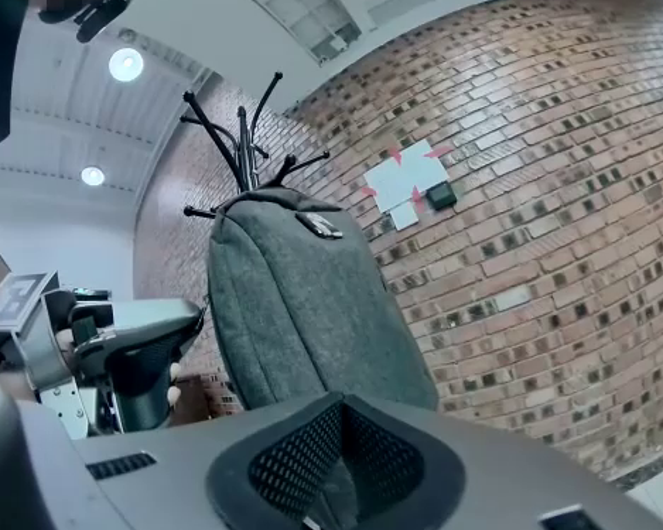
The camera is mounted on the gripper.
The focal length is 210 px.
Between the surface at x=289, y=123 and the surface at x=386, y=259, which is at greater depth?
the surface at x=289, y=123
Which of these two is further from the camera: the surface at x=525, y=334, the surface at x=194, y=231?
the surface at x=194, y=231
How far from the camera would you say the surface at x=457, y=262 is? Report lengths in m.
0.691 m
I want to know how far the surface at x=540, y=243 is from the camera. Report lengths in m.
0.535 m
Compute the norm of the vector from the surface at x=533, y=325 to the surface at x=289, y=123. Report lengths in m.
1.674 m
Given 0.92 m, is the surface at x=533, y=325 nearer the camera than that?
yes
